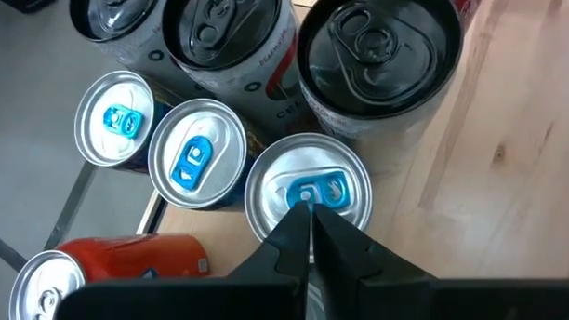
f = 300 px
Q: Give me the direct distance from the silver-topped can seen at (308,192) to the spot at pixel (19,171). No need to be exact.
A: 207 centimeters
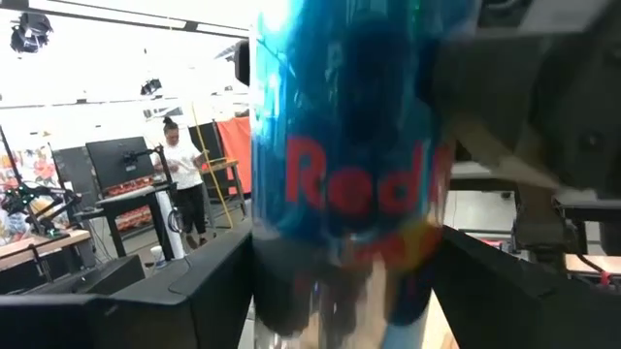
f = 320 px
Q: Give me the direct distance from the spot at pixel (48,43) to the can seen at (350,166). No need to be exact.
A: 481 centimeters
